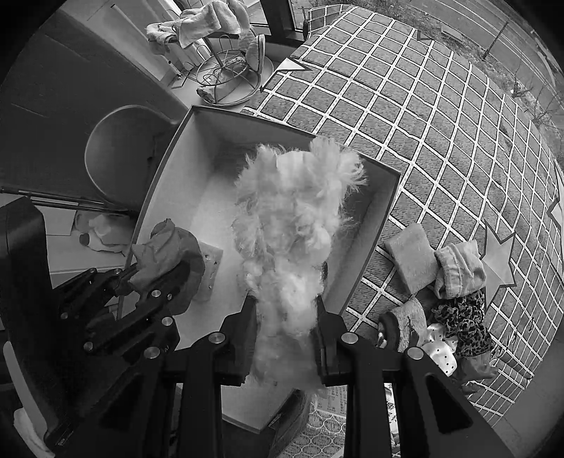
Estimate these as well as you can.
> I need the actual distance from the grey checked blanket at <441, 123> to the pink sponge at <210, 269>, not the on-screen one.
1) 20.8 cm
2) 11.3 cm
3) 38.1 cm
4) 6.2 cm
3) 38.1 cm
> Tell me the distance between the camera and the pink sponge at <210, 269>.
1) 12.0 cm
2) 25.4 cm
2) 25.4 cm
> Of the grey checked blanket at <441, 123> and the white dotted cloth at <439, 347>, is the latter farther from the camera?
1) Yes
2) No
2) No
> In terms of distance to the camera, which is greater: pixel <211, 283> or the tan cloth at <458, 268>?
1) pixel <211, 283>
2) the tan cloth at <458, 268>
1) pixel <211, 283>
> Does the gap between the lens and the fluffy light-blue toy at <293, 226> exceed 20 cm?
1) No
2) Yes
1) No
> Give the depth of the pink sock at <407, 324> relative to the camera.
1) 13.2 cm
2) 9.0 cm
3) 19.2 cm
3) 19.2 cm
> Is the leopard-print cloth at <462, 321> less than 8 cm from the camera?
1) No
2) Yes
1) No
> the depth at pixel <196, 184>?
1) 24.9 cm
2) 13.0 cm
1) 24.9 cm
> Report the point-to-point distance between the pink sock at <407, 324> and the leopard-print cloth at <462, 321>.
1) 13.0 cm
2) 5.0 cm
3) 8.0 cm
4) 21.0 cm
3) 8.0 cm
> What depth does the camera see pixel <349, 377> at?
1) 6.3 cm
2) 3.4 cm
1) 6.3 cm
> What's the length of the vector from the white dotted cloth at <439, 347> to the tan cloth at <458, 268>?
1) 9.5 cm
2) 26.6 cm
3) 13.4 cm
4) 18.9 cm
1) 9.5 cm
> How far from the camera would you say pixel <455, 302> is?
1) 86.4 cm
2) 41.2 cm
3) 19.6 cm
3) 19.6 cm
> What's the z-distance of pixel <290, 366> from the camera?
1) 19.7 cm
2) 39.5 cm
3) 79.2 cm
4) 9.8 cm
4) 9.8 cm
